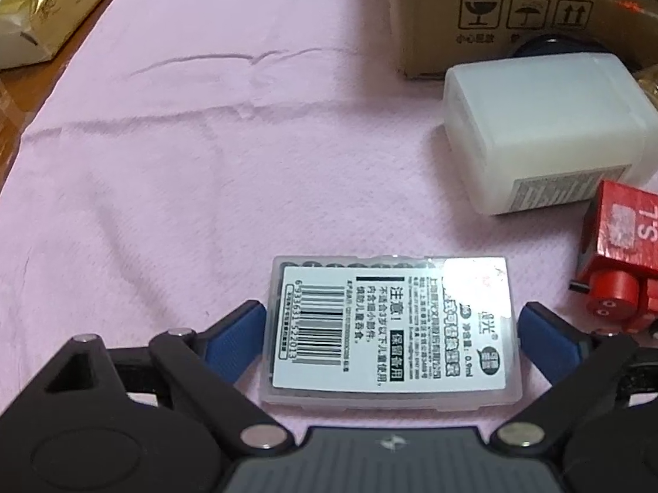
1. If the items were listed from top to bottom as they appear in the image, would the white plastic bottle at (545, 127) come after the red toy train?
No.
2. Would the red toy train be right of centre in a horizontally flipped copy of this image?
No.
